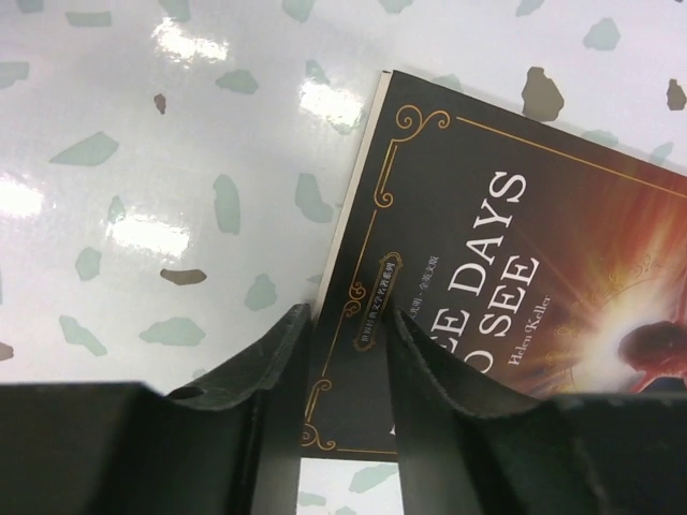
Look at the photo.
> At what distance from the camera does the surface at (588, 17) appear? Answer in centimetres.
13.7
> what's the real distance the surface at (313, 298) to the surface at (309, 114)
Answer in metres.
0.063
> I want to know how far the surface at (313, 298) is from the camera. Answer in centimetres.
15.2
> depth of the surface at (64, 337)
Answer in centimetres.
13.8
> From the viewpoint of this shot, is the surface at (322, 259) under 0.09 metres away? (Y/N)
N.
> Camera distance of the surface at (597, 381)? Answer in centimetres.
18.8
